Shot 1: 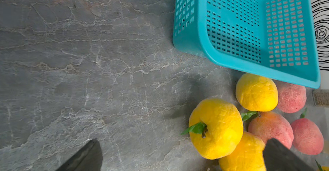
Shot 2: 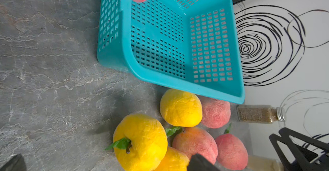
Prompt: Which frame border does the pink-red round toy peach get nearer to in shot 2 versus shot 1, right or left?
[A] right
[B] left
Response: [B]

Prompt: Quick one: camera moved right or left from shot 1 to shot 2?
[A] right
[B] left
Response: [A]

